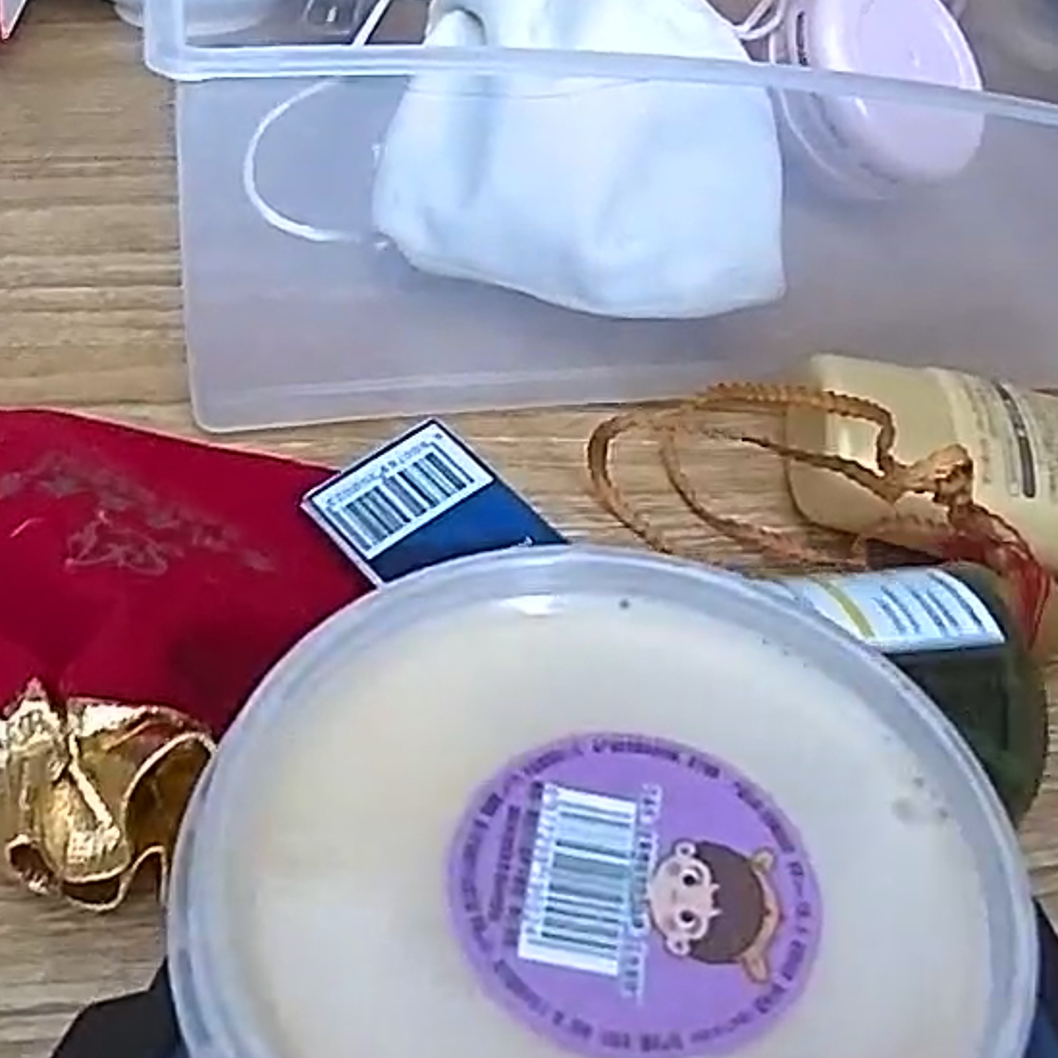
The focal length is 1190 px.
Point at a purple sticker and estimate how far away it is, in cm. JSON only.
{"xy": [634, 902], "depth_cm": 8.5}
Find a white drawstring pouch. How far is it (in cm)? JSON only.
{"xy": [581, 189], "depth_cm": 18.1}
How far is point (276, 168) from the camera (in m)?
0.159
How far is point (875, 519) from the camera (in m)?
0.201
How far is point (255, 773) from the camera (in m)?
0.086
